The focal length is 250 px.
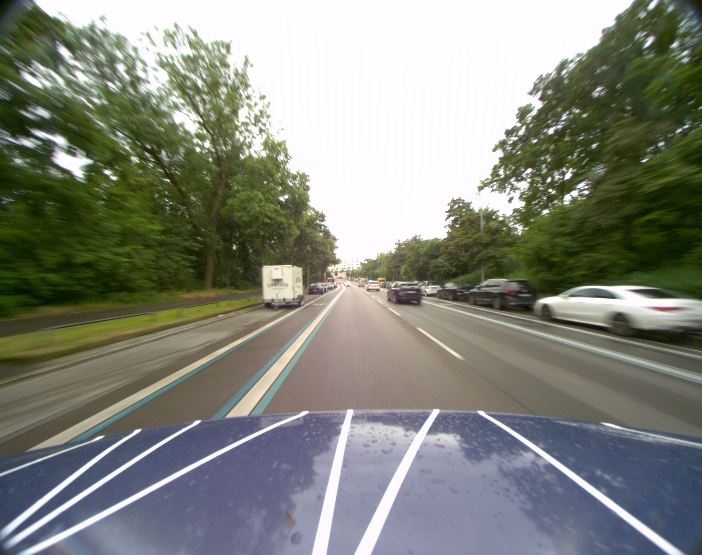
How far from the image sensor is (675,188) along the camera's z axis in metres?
10.9

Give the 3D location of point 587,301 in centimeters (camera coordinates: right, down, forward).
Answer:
(763, 80, 822)

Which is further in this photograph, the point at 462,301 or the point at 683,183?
the point at 462,301

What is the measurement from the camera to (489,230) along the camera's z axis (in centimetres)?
2107

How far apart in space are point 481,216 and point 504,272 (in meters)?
5.31

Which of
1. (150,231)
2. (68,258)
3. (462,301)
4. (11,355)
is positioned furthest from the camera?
(462,301)

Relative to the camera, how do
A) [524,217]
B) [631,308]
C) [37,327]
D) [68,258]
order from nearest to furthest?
[631,308] → [37,327] → [68,258] → [524,217]

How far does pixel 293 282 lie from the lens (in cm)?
1458

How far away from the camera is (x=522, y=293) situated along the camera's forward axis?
12641 mm

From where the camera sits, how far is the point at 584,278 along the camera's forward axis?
40.9 ft

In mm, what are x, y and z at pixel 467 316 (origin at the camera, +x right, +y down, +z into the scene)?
(5207, 1773, 11362)

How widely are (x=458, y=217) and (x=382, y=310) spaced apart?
27.7 m

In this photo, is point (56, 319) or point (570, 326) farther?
point (56, 319)

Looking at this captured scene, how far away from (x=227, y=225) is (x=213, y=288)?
8.10 meters

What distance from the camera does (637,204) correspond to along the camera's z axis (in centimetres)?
1103

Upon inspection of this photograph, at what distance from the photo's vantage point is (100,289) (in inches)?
499

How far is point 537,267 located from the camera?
14479mm

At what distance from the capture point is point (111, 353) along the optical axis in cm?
612

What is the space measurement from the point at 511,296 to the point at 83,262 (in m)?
19.6

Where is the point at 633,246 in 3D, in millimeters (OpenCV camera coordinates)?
(13863, -1507, 12528)

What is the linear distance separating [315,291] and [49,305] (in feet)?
72.9

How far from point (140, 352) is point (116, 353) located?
0.46 metres

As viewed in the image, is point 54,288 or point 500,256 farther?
point 500,256
